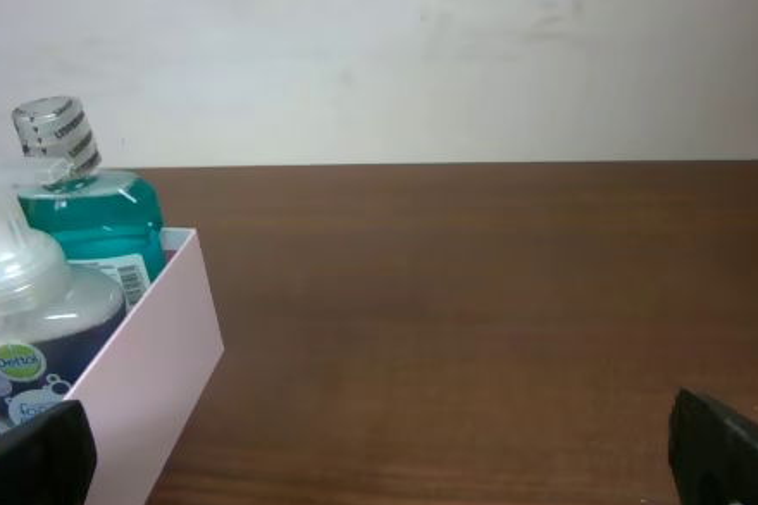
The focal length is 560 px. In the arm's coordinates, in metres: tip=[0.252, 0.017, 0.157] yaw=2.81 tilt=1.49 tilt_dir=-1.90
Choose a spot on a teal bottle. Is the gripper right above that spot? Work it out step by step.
Teal bottle: pixel (88, 200)
Where the gripper would land: below the image
Gap right in the image ≈ -0.137 m
Gap up in the image ≈ 0.177 m
Image right, in the arm's axes = (cos(yaw), sin(yaw)) = (cos(2.81), sin(2.81)) = (-0.946, 0.326)
Image up, in the arm's axes = (-sin(yaw), cos(yaw)) = (-0.326, -0.946)
Move = gap right × image right + gap up × image up = -0.137 × (-0.946, 0.326) + 0.177 × (-0.326, -0.946) = (0.072, -0.212) m
Target = tip + move = (0.252, 0.017) + (0.072, -0.212) = (0.324, -0.195) m
Distance to move = √(0.072² + (-0.212)²) = 0.224 m
Lined up (within 0.02 m)? 0.224 ≥ 0.02, so no
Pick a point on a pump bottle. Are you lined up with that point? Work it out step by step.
Pump bottle: pixel (11, 323)
Where the gripper would land: below the image
Gap right in the image ≈ -0.159 m
Gap up in the image ≈ 0.125 m
Image right, in the arm's axes = (cos(yaw), sin(yaw)) = (cos(2.81), sin(2.81)) = (-0.946, 0.326)
Image up, in the arm's axes = (-sin(yaw), cos(yaw)) = (-0.326, -0.946)
Move = gap right × image right + gap up × image up = -0.159 × (-0.946, 0.326) + 0.125 × (-0.326, -0.946) = (0.110, -0.170) m
Target = tip + move = (0.252, 0.017) + (0.110, -0.170) = (0.362, -0.153) m
Distance to move = √(0.110² + (-0.170)²) = 0.202 m
Lined up (within 0.02 m)? 0.202 ≥ 0.02, so no
